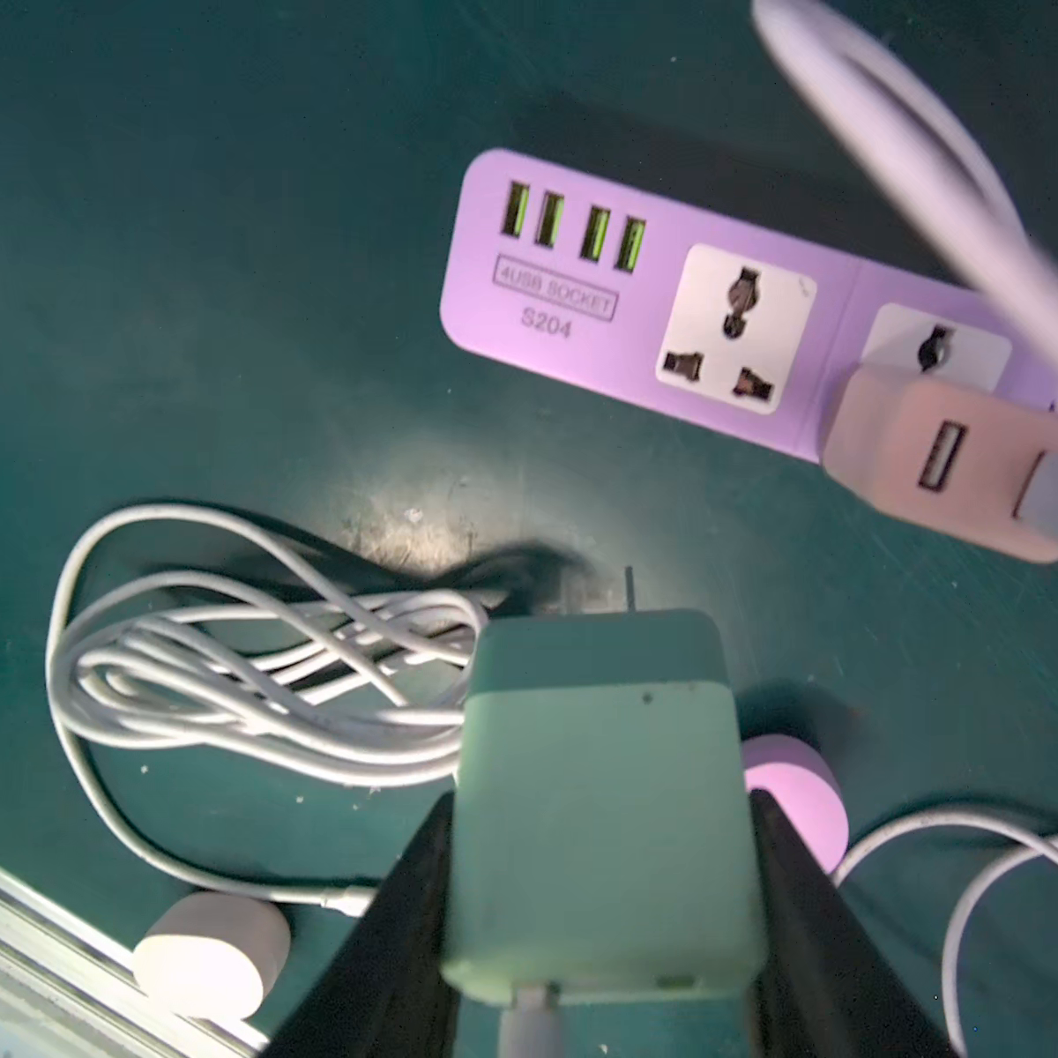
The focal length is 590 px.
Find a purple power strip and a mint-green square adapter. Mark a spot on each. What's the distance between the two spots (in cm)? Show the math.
Purple power strip: pixel (607, 328), depth: about 16.2 cm
Mint-green square adapter: pixel (607, 901), depth: about 7.4 cm
Difference across the image: about 9.0 cm
Depth difference = 16.2 - 7.4 = 8.8 cm
Distance = sqrt(difference across the image^2 + depth difference^2) = sqrt(9.0^2 + 8.8^2) = 12.6 cm
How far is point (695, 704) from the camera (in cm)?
8.5
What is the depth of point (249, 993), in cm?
24.8
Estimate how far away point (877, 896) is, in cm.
22.4
